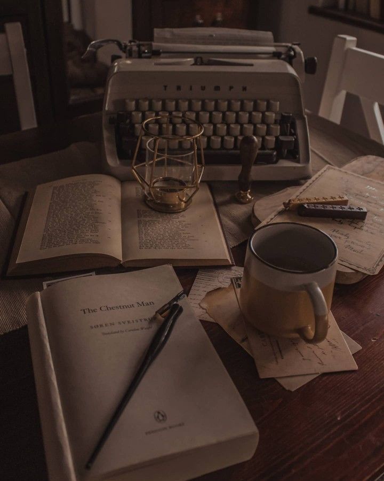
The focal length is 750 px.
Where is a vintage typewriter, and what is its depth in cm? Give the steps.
Pixel: (211, 102)
Opposite edges: (105, 90), (305, 117)
Size in the image = √((305 - 105)² + (117 - 90)²) = 202 px
True size ≈ 28.4 cm
Distance from the camera = focal length · true size / size in the image = 750 · 28.4 / 202 = 105.4 cm
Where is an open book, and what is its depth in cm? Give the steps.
Pixel: (111, 230)
Opposite edges: (18, 228), (222, 231)
Size in the image = √((222 - 18)² + (231 - 228)²) = 204 px
True size ≈ 23.8 cm
Distance from the camera = focal length · true size / size in the image = 750 · 23.8 / 204 = 87.5 cm
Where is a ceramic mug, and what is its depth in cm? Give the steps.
Pixel: (289, 281)
Opposite edges: (289, 222), (289, 336)
Size in the image = 336 - 222 = 114 px
True size ≈ 11.1 cm
Distance from the camera = focal length · true size / size in the image = 750 · 11.1 / 114 = 73.0 cm
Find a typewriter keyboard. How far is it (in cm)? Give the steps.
Pixel: (214, 125)
Opposite edges: (109, 121), (296, 132)
Size in the image = √((296 - 109)² + (132 - 121)²) = 187 px
True size ≈ 26.3 cm
Distance from the camera = focal length · true size / size in the image = 750 · 26.3 / 187 = 105.5 cm
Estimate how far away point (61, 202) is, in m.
0.91
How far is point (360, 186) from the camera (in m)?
0.96
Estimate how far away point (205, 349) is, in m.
0.70
